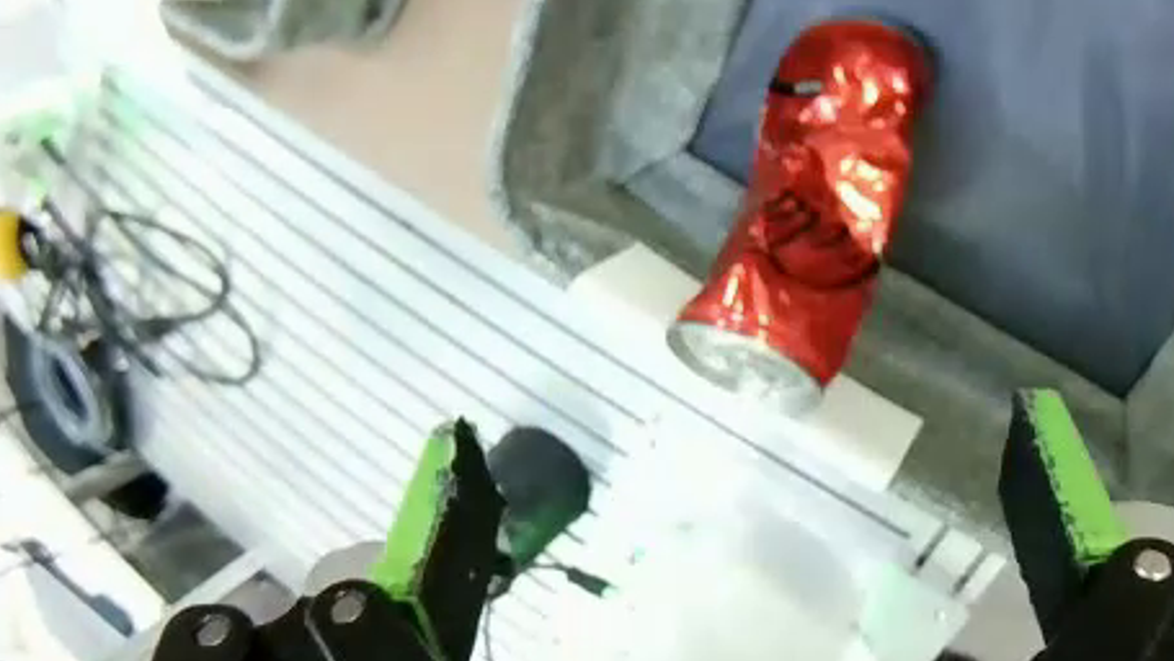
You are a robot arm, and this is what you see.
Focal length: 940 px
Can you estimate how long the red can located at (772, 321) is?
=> 13.1 centimetres
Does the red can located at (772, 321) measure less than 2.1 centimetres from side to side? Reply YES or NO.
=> NO
